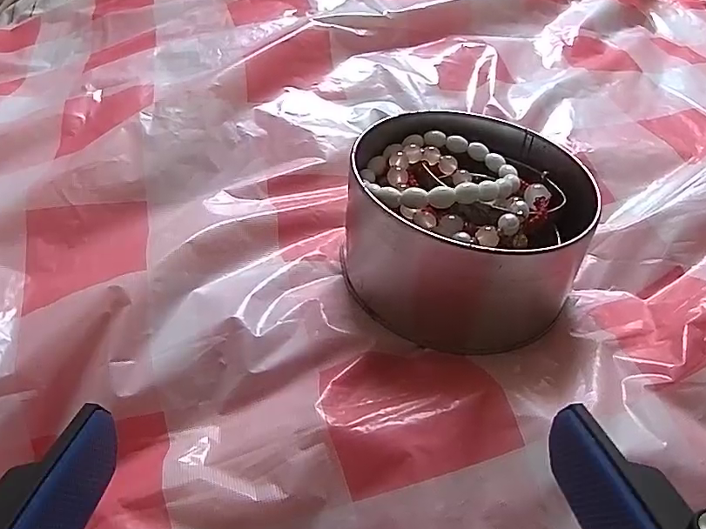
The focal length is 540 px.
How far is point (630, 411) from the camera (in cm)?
15.2
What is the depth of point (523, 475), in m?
0.146
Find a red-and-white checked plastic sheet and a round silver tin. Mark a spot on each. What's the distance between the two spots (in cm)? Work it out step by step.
Red-and-white checked plastic sheet: pixel (160, 302), depth ≈ 19.1 cm
Round silver tin: pixel (463, 275), depth ≈ 16.8 cm
Offset across the image ≈ 10.6 cm
Depth offset = 19.1 - 16.8 = 2.3 cm
Total distance = √(offset across the image² + depth offset²) = √(10.6² + 2.3²) = 10.8 cm
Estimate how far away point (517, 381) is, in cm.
16.6
